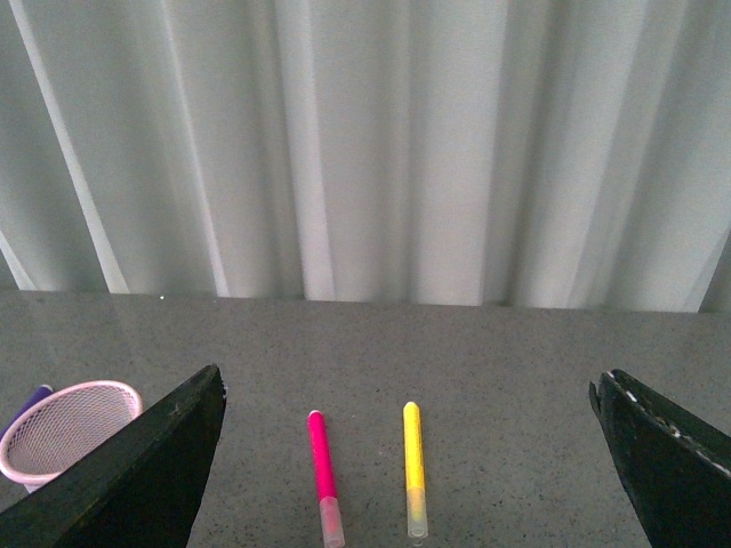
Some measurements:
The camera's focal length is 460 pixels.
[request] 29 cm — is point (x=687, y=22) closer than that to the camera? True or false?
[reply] false
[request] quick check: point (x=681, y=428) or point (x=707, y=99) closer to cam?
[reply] That would be point (x=681, y=428).
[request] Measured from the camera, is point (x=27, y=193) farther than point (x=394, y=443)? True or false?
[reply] true
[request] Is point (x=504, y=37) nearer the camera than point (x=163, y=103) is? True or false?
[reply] true
